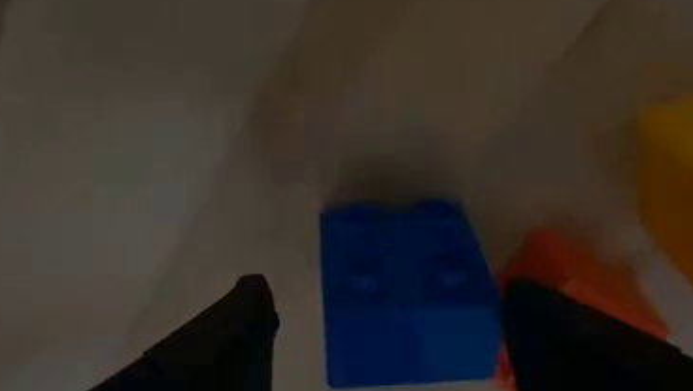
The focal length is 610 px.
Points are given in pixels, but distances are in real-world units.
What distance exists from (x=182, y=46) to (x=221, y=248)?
0.046 m

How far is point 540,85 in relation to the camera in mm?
121

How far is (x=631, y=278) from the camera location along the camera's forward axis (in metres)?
0.147

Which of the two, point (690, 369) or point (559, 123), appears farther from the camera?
point (559, 123)

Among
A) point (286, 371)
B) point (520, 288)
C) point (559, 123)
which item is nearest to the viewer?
point (520, 288)

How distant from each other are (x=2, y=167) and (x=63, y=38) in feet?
0.105

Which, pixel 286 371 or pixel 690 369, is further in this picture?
pixel 286 371

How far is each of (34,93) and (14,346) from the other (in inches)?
2.75

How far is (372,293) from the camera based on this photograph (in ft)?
0.355

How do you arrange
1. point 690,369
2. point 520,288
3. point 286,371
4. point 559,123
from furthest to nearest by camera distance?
point 286,371 → point 559,123 → point 520,288 → point 690,369

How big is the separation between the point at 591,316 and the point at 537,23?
56mm

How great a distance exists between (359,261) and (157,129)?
0.048m

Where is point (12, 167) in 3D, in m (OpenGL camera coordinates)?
(-0.068, 0.006, -0.123)

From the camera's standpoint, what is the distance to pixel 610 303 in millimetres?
124

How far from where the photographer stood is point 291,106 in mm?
120

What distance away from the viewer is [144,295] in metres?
0.143

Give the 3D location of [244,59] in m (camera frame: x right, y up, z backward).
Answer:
(-0.019, 0.025, -0.114)

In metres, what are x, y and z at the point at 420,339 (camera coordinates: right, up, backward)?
(0.013, -0.025, -0.108)

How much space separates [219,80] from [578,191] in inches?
3.14

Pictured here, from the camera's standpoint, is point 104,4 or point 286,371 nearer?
point 104,4

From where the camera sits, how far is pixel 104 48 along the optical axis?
11.1cm

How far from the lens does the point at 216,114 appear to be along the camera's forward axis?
0.392 ft

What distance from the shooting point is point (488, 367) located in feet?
0.368
